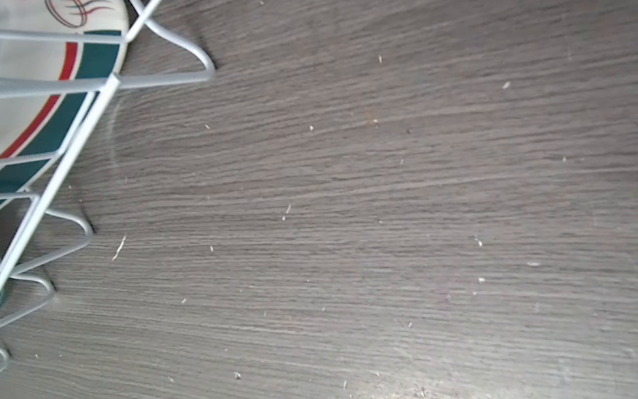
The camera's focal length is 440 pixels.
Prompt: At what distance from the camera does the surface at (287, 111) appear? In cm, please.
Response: 21.4 centimeters

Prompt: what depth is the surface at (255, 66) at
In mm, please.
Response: 221 millimeters

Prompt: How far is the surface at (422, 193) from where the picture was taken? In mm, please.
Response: 180 millimeters

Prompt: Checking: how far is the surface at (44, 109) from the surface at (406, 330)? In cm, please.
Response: 20.3 centimeters

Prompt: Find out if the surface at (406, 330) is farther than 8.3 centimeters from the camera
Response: yes

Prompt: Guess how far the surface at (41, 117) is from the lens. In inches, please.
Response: 9.6 inches

